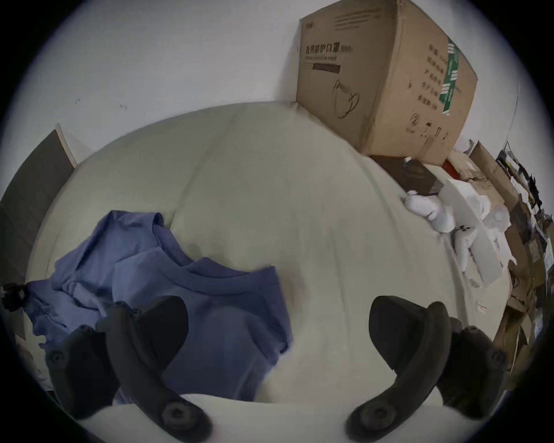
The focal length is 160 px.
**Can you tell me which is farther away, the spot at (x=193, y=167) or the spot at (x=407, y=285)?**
the spot at (x=193, y=167)

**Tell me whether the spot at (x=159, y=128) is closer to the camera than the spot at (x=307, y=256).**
no

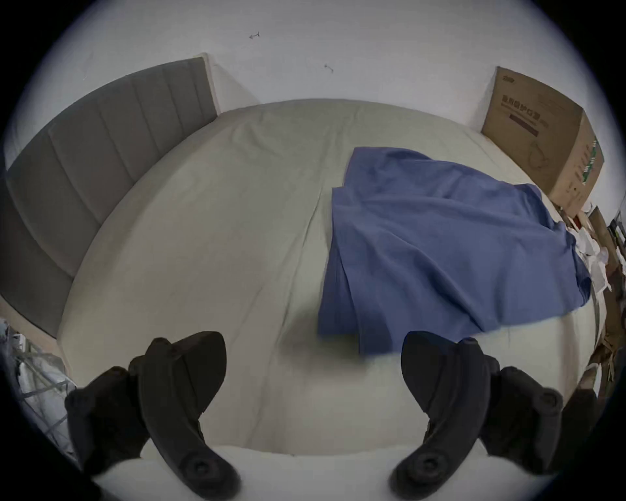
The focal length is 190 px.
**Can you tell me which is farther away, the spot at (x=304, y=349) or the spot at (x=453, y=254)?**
the spot at (x=453, y=254)

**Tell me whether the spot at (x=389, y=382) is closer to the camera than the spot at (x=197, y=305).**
yes

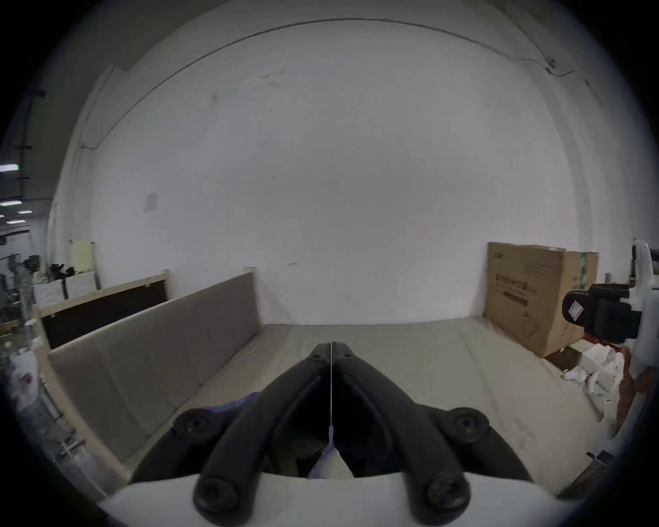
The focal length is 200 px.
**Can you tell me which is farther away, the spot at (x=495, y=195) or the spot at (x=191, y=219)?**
the spot at (x=191, y=219)

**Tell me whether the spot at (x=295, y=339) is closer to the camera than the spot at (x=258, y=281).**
yes

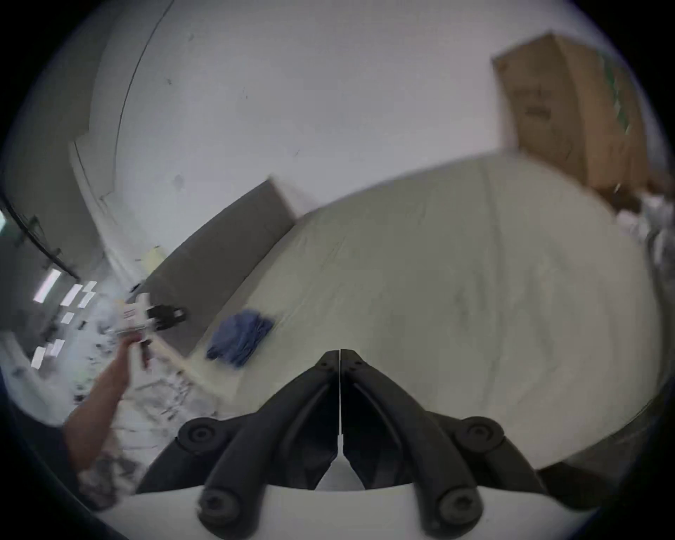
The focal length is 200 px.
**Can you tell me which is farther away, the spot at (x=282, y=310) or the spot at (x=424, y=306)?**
the spot at (x=282, y=310)

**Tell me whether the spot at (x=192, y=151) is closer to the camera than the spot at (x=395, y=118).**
no

